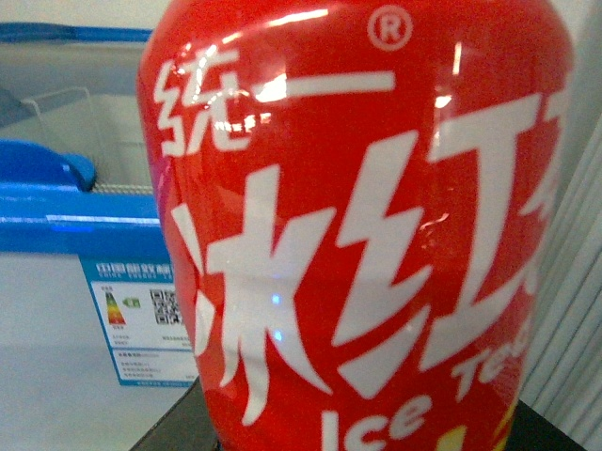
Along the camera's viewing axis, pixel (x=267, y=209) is 63 mm out.
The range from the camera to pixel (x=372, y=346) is 64 mm.
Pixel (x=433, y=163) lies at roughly 61 mm from the camera.
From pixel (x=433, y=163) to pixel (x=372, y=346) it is 32 mm.
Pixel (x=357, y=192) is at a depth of 61 mm.
